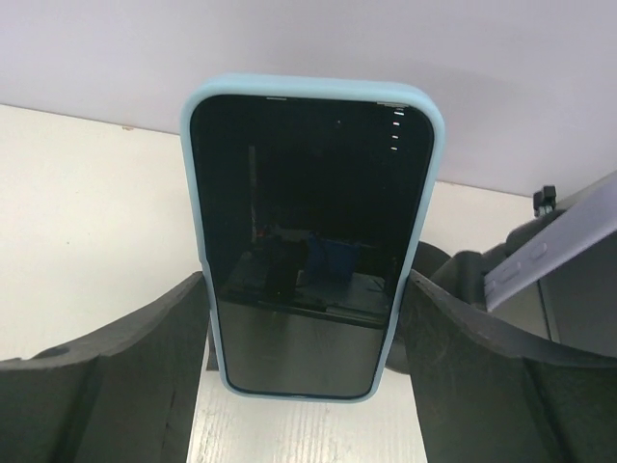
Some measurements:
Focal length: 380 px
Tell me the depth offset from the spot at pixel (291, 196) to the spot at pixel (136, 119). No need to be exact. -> Around 212 mm deeper.
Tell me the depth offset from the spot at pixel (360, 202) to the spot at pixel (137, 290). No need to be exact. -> Around 174 mm deeper.
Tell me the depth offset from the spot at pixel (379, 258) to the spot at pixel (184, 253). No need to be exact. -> Around 178 mm deeper.
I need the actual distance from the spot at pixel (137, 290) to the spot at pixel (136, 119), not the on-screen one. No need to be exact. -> About 151 mm apart.
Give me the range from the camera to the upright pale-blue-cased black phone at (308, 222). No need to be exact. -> Depth: 121 mm.
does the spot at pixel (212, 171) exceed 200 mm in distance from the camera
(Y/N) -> N.
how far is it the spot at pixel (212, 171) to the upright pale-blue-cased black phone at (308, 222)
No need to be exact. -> roughly 34 mm
